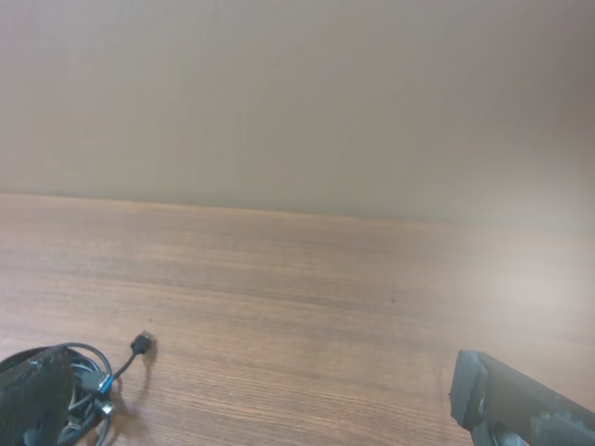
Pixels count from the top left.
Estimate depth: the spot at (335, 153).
Approximately 23.9 inches

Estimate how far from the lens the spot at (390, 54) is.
Approximately 21.3 inches

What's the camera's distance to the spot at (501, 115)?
Approximately 21.9 inches

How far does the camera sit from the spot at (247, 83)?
Approximately 22.8 inches

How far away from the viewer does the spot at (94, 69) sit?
Approximately 23.6 inches

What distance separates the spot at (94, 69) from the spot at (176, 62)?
Approximately 5.4 inches

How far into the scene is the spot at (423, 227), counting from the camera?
Approximately 23.7 inches

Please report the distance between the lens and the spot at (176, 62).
Approximately 22.8 inches

